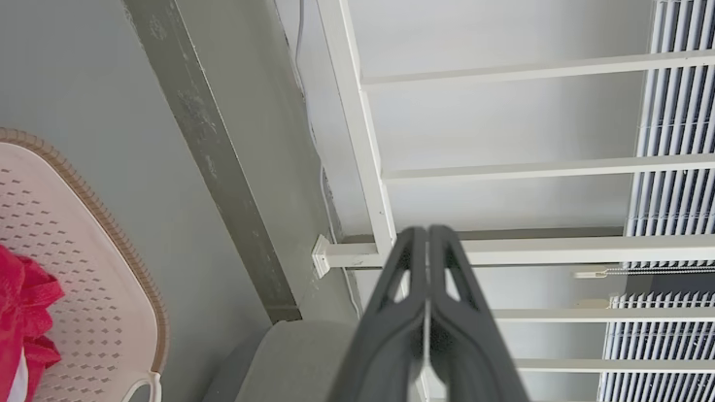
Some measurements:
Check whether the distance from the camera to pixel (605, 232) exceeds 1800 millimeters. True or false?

False.

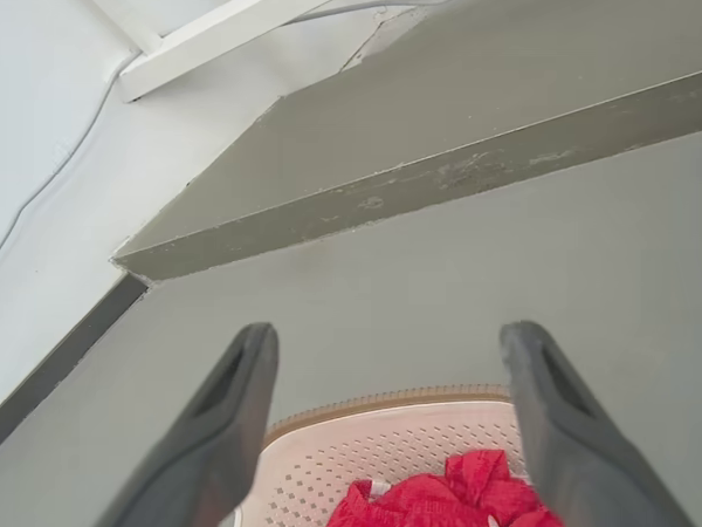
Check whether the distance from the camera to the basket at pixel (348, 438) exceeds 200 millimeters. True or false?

True.

